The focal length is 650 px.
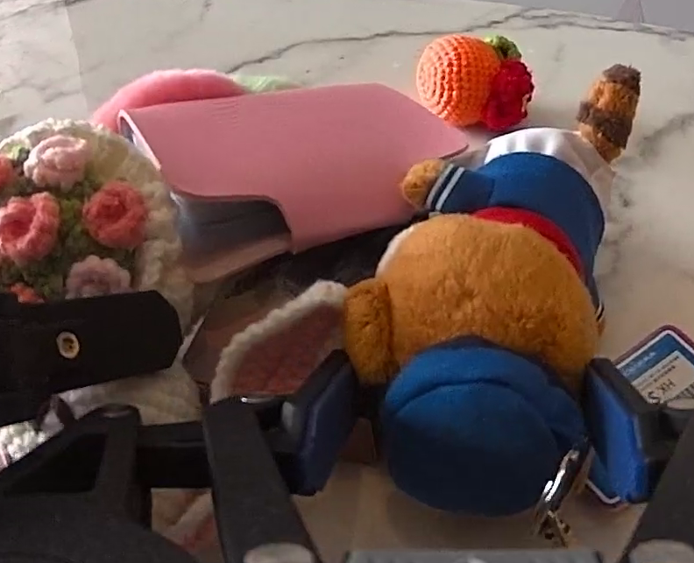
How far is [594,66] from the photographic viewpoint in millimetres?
345

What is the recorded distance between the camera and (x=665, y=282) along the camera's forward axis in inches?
8.86

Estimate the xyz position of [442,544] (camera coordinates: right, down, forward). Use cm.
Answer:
(2.3, 7.2, 16.7)

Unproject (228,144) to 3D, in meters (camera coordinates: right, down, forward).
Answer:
(-0.037, -0.041, 0.195)

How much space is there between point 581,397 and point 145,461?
0.286ft

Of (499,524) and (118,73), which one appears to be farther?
(118,73)

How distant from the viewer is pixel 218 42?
389mm

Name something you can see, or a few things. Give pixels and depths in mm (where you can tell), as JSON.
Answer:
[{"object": "blue tag", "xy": [687, 383], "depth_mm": 193}, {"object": "pink pouch", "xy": [301, 159]}, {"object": "blue sailor suit", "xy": [554, 192], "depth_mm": 181}, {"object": "orange crochet fruit", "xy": [463, 80], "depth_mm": 279}]

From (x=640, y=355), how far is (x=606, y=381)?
95 millimetres

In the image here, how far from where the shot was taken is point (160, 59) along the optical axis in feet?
1.24

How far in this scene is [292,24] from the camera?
403 millimetres

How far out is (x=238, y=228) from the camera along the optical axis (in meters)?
0.19

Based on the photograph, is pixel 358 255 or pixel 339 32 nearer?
pixel 358 255

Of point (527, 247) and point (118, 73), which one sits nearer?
point (527, 247)

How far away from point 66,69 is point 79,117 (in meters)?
0.07

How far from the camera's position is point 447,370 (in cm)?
12.3

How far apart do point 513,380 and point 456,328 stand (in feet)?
0.06

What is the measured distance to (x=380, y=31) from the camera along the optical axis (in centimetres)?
38.6
